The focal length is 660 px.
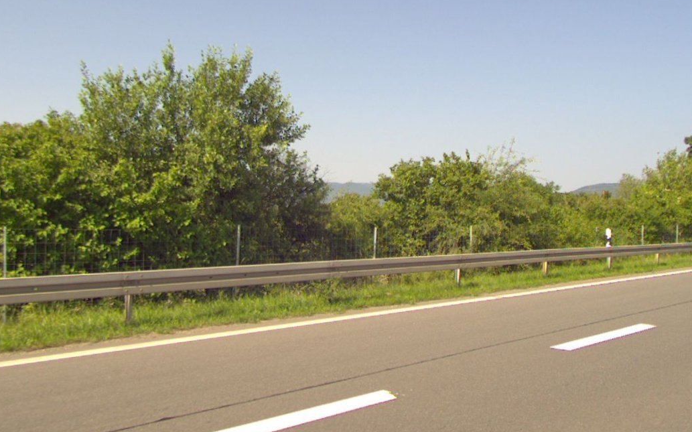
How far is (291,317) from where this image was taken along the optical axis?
34.9ft

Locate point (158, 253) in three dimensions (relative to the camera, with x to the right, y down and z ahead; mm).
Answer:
(-3349, 648, 11672)

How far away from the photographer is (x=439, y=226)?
19482 millimetres

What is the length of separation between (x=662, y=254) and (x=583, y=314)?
62.4 feet

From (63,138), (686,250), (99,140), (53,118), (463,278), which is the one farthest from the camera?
(686,250)

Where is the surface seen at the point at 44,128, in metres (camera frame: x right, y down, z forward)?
(-5.40, -1.49, 11.58)

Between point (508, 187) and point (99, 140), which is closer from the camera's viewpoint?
point (99, 140)

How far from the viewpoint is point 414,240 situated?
797 inches

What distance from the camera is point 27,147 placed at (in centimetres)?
1126

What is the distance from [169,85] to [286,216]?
18.5 ft

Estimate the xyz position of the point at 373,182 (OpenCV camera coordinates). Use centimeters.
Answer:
(85, -102, 2124)

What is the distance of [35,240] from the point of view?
10152 millimetres

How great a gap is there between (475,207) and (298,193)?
20.6 feet

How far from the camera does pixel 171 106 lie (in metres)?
12.5

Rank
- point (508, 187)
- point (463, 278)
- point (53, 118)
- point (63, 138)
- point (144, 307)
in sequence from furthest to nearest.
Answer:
1. point (508, 187)
2. point (463, 278)
3. point (53, 118)
4. point (63, 138)
5. point (144, 307)

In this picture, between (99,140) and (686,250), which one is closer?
(99,140)

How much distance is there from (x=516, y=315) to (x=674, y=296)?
4823 millimetres

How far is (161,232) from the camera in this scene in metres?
11.3

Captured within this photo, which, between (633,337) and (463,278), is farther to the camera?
(463,278)

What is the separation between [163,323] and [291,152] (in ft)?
23.6

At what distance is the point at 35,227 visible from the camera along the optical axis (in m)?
10.2

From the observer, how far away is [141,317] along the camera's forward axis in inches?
370

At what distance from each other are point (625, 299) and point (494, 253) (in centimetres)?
315
